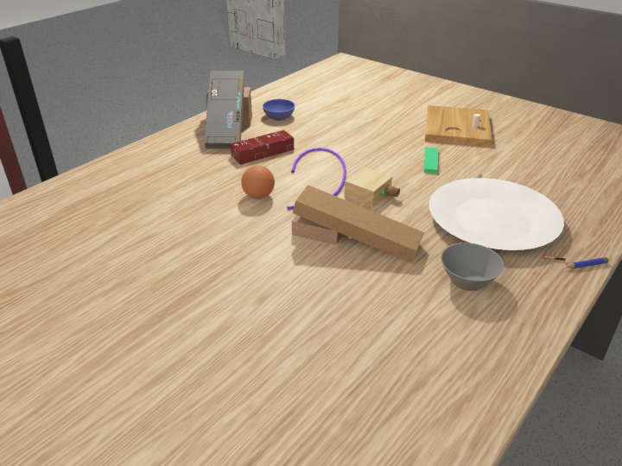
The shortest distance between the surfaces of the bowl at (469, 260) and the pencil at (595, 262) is 12 centimeters.
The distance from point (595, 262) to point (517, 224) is 15 centimeters.
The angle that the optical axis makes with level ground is 36 deg.
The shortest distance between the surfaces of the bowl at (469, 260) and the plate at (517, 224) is 3 centimeters.
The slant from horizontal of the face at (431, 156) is 0 deg.
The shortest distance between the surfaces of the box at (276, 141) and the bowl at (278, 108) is 10 centimeters.
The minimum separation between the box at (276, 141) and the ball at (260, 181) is 11 centimeters.
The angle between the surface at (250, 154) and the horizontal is 89 deg.
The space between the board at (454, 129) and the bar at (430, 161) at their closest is 5 centimeters.
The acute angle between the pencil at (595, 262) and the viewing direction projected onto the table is 76 deg.
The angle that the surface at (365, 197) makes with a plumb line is 0 deg.
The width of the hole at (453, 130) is 4 centimeters.
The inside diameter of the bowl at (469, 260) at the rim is 10 centimeters.
